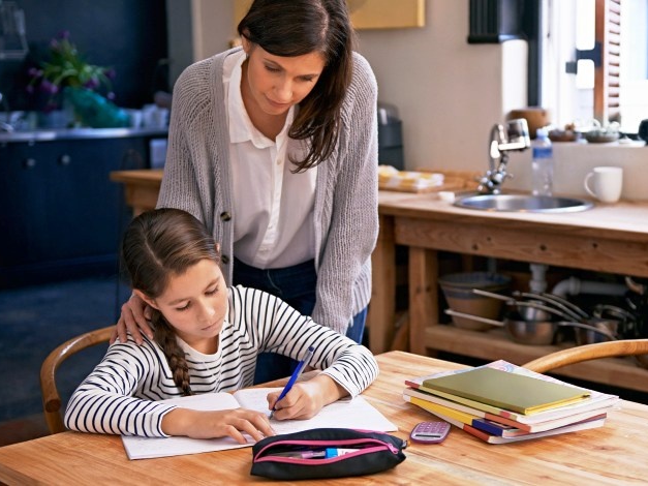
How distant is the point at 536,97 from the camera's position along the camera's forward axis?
3.71m

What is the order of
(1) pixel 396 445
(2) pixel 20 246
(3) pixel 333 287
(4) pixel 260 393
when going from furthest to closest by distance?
(2) pixel 20 246 → (3) pixel 333 287 → (4) pixel 260 393 → (1) pixel 396 445

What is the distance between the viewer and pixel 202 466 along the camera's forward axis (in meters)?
1.41

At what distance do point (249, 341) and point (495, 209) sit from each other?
1.45 m

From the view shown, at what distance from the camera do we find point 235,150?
2.02 m

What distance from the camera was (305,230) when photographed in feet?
6.90

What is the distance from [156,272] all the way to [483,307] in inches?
67.6

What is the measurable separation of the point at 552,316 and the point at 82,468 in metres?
1.95

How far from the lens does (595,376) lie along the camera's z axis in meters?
2.89

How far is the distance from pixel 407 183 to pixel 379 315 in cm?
48

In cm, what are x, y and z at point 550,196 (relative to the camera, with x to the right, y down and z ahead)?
(75, -15, 341)

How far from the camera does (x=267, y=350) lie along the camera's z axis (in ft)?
6.41

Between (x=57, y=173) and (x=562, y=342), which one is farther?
(x=57, y=173)

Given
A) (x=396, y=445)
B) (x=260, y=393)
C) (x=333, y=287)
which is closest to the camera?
(x=396, y=445)

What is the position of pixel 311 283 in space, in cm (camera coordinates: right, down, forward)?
(-3, 8, 214)

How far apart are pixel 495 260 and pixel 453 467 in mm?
2198

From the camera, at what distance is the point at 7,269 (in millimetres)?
6050

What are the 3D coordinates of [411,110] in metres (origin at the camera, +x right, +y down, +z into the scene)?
(0.33, -0.50, 3.94)

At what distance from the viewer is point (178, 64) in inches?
284

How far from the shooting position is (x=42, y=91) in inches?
259

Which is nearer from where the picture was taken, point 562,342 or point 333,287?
point 333,287

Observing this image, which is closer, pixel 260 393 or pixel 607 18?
pixel 260 393

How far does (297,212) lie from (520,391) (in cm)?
69
